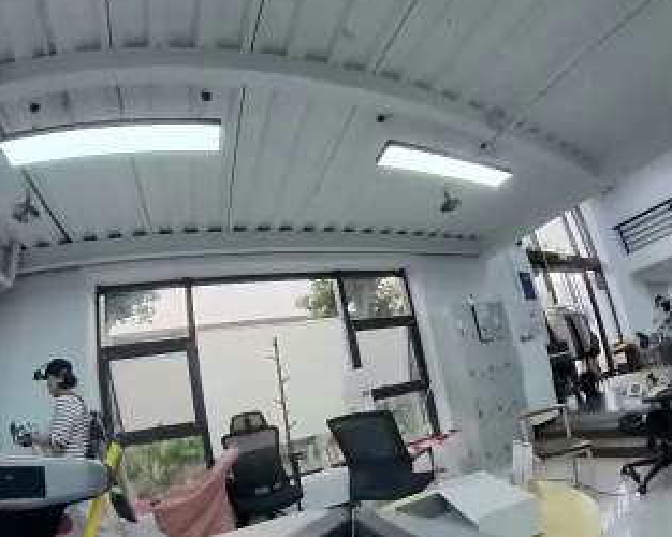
The surface at 550,389 lies at roughly 3.4 m from the camera.
The distance of the surface at 563,233 from the surface at 516,495 is about 5.5 m.
Along the camera's viewing axis, the surface at 357,233 is 3.9 m out.
Along the camera's viewing axis, the surface at 563,233 is 4.8 m out.
